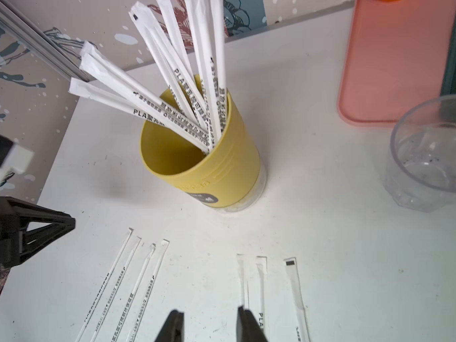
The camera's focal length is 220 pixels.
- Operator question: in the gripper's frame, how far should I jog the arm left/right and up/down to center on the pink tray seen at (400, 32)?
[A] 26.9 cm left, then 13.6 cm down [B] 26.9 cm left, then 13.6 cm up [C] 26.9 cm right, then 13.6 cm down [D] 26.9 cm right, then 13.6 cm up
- [D] 26.9 cm right, then 13.6 cm up
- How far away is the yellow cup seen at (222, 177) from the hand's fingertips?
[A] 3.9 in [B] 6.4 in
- [B] 6.4 in
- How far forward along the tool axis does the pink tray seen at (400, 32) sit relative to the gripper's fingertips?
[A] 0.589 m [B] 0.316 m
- [B] 0.316 m
